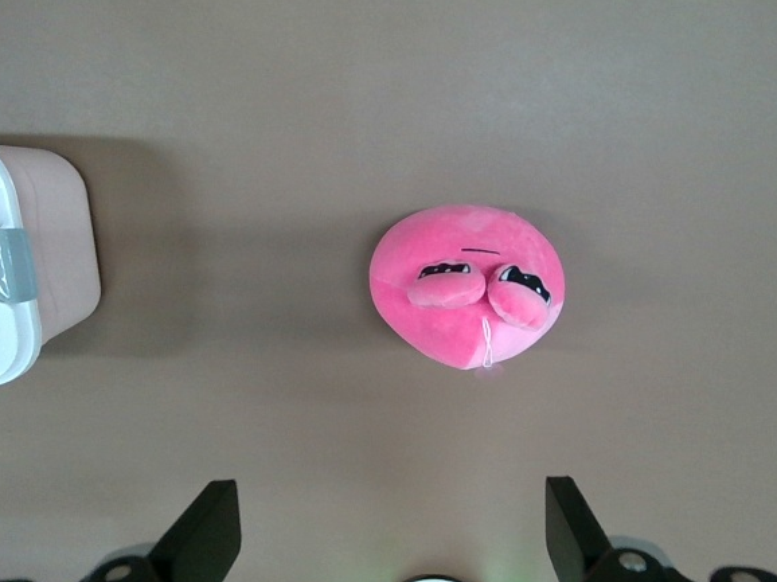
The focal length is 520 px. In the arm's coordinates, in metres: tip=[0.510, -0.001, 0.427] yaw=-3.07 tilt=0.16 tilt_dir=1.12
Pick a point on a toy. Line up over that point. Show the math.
Toy: at (467, 281)
Spot straight below the gripper: (435, 294)
Offset right in the image ≈ 0.025 m
Offset up in the image ≈ 0.009 m
Image right, in the arm's axes = (cos(yaw), sin(yaw)) = (cos(-3.07), sin(-3.07)) = (-0.997, -0.072)
Image up, in the arm's axes = (-sin(yaw), cos(yaw)) = (0.072, -0.997)
Move = offset right · image right + offset up · image up = 0.025 · (-0.997, -0.072) + 0.009 · (0.072, -0.997) = (-0.024, -0.011) m
Target = tip + move = (0.510, -0.001) + (-0.024, -0.011) = (0.486, -0.012) m
Distance to move = √((-0.024)² + (-0.011)²) = 0.026 m
Lined up before moving (within 0.02 m)? 0.026 ≥ 0.02, so no
